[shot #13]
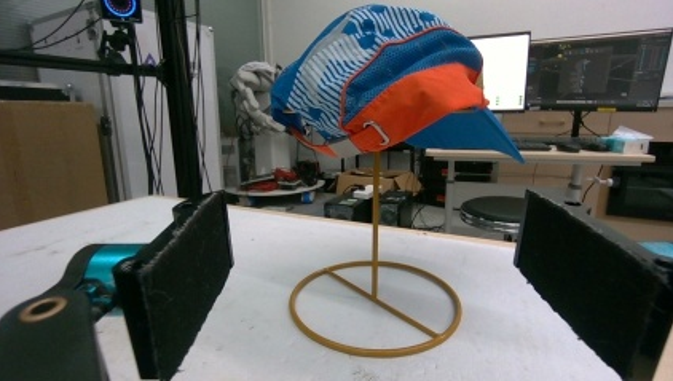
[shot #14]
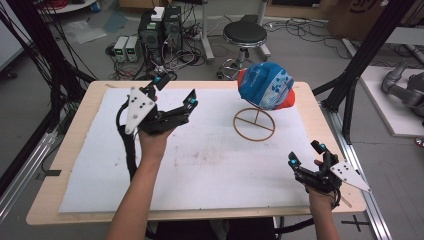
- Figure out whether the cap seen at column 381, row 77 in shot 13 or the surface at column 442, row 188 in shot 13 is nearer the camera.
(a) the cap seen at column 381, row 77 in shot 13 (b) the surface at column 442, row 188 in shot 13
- a
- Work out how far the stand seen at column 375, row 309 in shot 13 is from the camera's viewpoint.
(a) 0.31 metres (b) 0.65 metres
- a
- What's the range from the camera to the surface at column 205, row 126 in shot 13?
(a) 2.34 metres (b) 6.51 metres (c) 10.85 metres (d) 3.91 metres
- a
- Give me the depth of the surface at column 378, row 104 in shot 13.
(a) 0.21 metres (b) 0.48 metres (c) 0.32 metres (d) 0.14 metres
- a
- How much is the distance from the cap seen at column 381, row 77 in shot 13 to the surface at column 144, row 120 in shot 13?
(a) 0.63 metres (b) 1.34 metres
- b
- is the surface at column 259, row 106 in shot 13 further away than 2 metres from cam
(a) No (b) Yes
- b
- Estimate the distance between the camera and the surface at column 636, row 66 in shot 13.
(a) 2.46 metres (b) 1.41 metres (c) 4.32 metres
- b
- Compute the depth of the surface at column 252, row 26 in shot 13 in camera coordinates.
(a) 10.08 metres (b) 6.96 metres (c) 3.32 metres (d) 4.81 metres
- c
